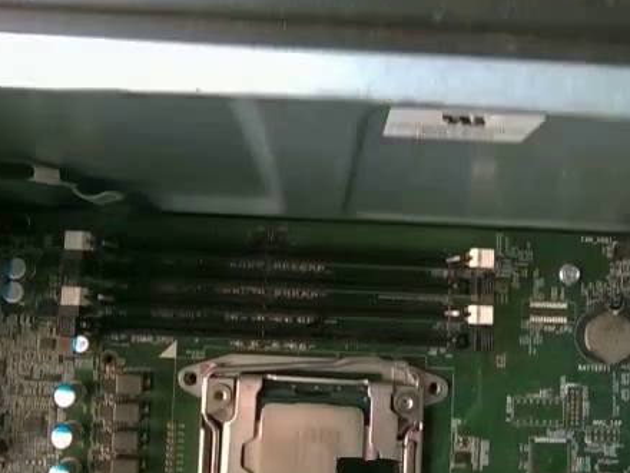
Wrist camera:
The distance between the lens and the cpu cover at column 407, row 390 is twenty-one centimetres.
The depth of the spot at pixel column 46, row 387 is twenty-two centimetres.
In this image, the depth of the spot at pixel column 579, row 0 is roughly eight centimetres.
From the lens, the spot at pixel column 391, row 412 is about twenty-one centimetres away.
